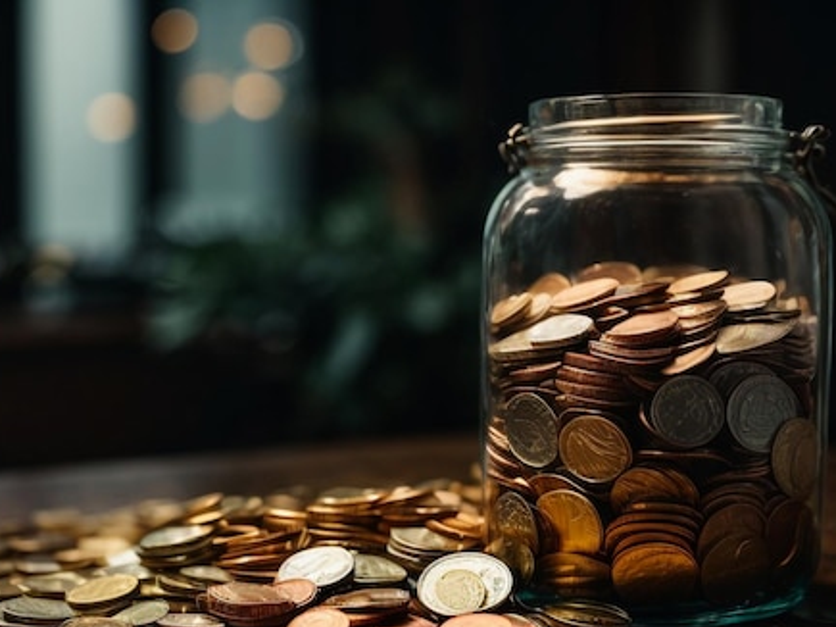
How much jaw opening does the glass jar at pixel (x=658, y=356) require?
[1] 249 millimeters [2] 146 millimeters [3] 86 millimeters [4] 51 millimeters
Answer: 3
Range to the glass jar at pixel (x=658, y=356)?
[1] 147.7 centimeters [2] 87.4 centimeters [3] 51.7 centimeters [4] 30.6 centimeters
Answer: 3
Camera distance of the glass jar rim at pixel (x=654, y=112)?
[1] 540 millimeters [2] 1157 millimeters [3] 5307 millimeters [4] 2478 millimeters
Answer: 1
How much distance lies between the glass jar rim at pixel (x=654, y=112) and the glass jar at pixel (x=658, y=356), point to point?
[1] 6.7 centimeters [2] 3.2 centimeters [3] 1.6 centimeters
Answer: 1
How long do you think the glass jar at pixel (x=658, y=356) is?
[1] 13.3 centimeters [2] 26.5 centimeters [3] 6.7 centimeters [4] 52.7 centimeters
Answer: 1
